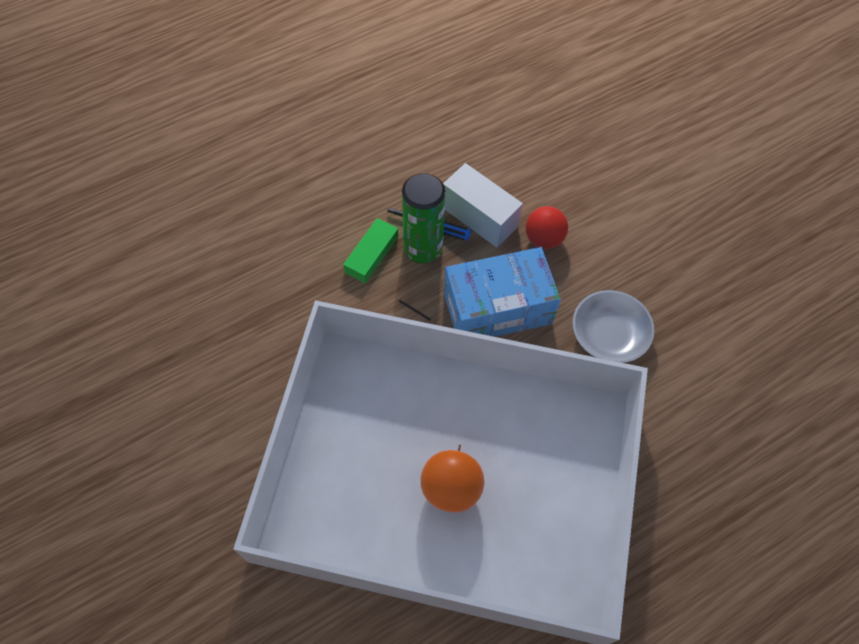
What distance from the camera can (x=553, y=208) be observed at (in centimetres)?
103.4

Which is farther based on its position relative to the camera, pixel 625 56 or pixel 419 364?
pixel 625 56

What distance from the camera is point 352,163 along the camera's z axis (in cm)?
112.9

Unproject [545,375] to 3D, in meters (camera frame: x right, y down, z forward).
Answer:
(0.144, 0.066, 0.972)

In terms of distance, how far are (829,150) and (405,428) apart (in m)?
0.753

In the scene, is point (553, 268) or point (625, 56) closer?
point (553, 268)

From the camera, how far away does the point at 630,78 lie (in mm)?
1210

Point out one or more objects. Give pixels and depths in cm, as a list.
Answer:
- bowl [613,326]: 101.0 cm
- box [502,293]: 95.7 cm

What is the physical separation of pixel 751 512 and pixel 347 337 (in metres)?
0.526

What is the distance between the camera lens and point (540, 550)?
882mm

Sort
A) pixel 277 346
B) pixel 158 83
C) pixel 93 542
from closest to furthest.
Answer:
pixel 93 542, pixel 277 346, pixel 158 83

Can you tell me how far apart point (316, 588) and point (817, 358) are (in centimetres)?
68.1

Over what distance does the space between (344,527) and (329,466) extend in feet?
0.243

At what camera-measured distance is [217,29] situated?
4.087 ft

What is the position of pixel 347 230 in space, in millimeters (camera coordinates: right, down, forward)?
(-113, -126, 1077)

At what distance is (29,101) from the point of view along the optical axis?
117.4cm

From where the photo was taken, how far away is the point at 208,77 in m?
1.200

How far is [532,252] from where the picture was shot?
0.985 m
